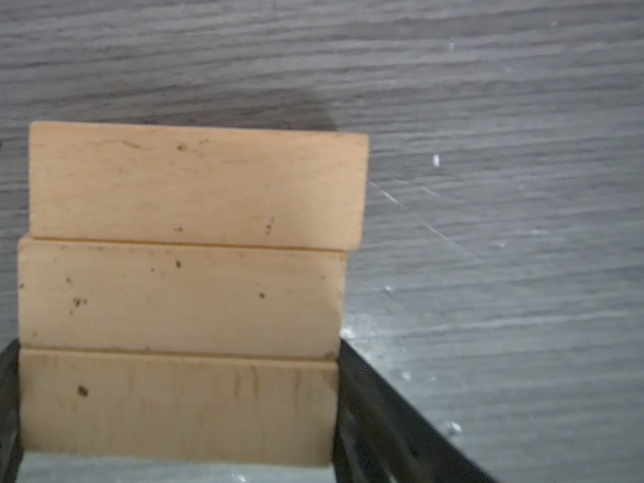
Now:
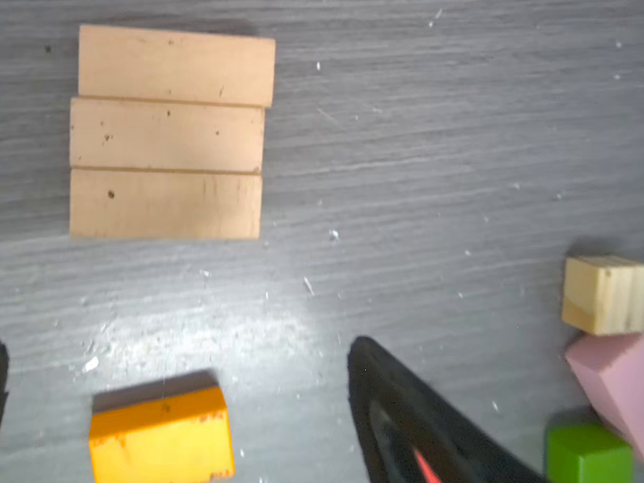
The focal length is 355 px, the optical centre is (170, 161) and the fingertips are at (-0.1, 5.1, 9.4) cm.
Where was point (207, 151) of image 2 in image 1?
[245, 325]
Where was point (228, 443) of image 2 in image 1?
out of view
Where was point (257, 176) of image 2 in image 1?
[330, 365]
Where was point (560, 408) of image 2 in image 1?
out of view
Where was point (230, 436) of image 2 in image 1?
out of view
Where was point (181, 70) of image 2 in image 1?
[200, 193]
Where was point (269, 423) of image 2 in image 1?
out of view
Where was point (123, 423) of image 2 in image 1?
out of view
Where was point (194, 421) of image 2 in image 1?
out of view
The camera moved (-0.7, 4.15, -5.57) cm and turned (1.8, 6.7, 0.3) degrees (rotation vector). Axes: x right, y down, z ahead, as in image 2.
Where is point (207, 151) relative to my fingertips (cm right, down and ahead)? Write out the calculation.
Same point in image 1: (245, 325)
Lens distortion: small
Without the rotation = (245, 325) rotated by (-1.8, -6.7, -0.3) degrees = (204, 335)
Parallax in y = 335 - 151 = 184 px
Pixels from centre = 335 - 161 = 174 px
Depth = (focal length * move down - pixels from centre * move ahead) / parallax = (355 * 4.15 - 174 * (-5.57)) / 184 = (1473.25 - (-969.18)) / 184 = 2442.43 / 184 = 13.3 cm
Right of the camera = (x - centre x) * depth / focal length = (207 - 170) * 13.3 / 355 = 1.4 cm
Down from the camera = (y - centre y) * depth / focal length = (151 - 161) * 13.3 / 355 = -0.4 cm
Offset = (right, down, depth) - fingertips = (1.4, -0.4, 13.3) - (-0.1, 5.1, 9.4) = (1.5, -5.5, 3.9) cm
Between the fingers? no
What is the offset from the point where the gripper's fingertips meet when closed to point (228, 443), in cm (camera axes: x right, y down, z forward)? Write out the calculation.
Same point in image 1: out of view, so can't triangulate
Depth ~ 14.6 cm
Right of the camera ~ 2.4 cm
Down from the camera ~ 10.9 cm
Offset = (right, down, depth) - fingertips = (2.4, 10.9, 14.6) - (-0.1, 5.1, 9.4) = (2.5, 5.8, 5.2) cm
Between the fingers? no
